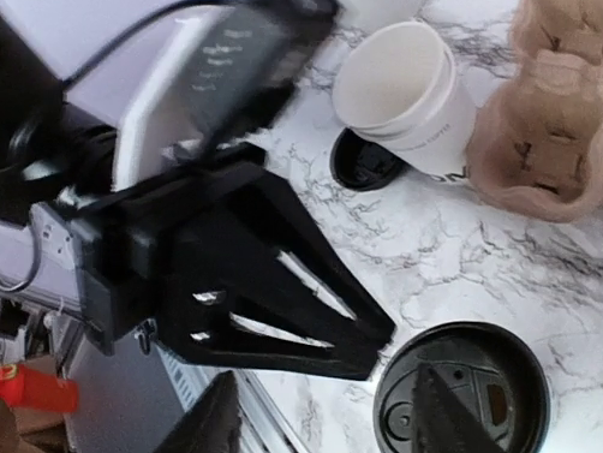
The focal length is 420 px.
Input: If a robot mixed up left and right and fetched what it thought was the right one of the brown pulp cup carrier seen at x=543, y=144 and the lid seen at x=364, y=166 in this image, which would it bring, the brown pulp cup carrier seen at x=543, y=144 or the lid seen at x=364, y=166?
[A] the lid
[B] the brown pulp cup carrier
Output: A
Input: To line up the gripper with the brown pulp cup carrier seen at x=543, y=144, which way, right or left, should the gripper be moved in the camera's view?
[A] left
[B] right
Output: B
Input: If the camera image were mistakenly flipped horizontally, would the lid seen at x=364, y=166 appear to the right or left of the gripper?
[A] right
[B] left
Output: B
